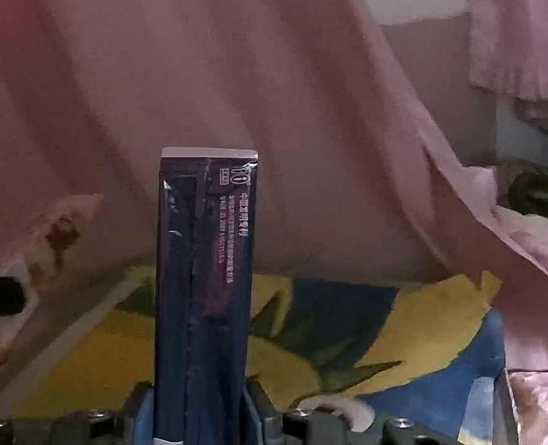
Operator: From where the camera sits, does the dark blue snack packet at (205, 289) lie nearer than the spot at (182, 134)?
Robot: Yes.
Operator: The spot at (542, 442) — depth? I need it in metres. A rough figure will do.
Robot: It's roughly 0.24 m from the lens.
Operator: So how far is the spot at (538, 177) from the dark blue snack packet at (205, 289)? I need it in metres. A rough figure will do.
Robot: Best guess: 0.57 m.
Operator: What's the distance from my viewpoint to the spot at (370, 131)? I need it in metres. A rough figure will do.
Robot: It's 0.38 m away.
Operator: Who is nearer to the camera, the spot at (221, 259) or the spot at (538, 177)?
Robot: It's the spot at (221, 259).
